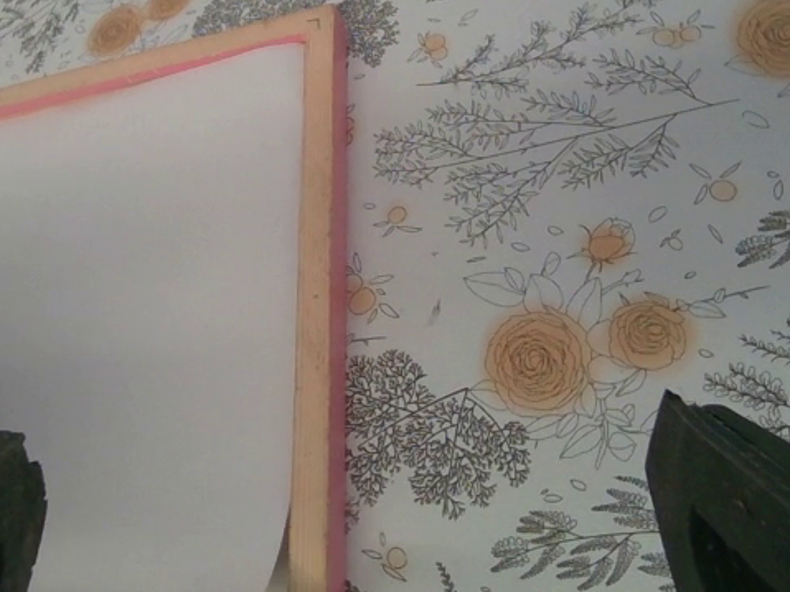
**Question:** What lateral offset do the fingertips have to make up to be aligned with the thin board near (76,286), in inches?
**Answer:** left: 5.5 in

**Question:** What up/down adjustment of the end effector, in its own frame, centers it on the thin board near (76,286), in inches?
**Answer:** down: 4.7 in

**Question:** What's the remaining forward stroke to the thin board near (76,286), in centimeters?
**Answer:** 24.3 cm

